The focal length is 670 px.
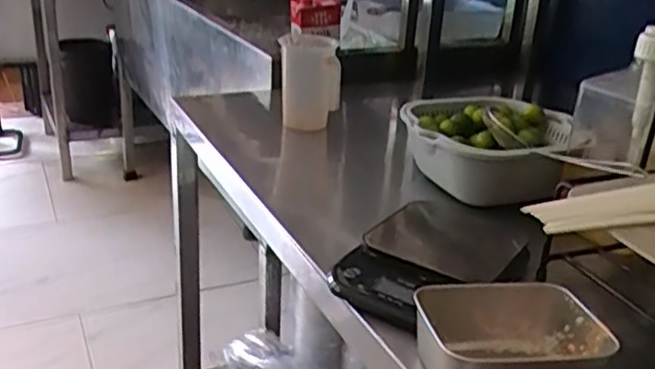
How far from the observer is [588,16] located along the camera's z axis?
4.897 feet

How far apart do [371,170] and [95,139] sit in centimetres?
144.7

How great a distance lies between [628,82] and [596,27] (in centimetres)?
89.1

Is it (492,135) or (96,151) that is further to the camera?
(96,151)

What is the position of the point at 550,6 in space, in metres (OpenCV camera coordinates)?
(0.473, -0.376, 1.418)

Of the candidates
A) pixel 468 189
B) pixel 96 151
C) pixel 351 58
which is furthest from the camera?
pixel 96 151

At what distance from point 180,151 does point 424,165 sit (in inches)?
19.84

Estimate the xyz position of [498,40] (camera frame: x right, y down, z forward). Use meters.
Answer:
(0.383, -0.322, 1.499)

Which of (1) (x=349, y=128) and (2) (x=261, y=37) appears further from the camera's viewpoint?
(2) (x=261, y=37)

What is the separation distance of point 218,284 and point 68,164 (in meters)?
1.171

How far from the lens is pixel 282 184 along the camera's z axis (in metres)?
1.061

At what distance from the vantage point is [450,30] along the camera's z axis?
1.541 m

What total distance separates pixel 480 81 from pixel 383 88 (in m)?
0.280

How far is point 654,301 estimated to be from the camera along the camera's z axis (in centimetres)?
73.3

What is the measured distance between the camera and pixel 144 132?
2.730 m

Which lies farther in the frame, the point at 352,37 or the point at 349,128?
the point at 352,37

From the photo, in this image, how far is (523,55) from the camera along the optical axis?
4.591 ft

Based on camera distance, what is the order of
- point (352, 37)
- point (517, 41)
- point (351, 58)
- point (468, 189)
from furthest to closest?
point (352, 37) > point (517, 41) > point (351, 58) > point (468, 189)

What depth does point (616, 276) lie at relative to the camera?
0.708m

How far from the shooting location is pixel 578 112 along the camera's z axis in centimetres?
74.5

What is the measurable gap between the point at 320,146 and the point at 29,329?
108.3 cm

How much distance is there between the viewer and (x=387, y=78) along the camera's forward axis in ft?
4.509

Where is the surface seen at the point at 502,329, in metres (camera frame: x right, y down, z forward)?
(0.145, 0.121, 0.557)
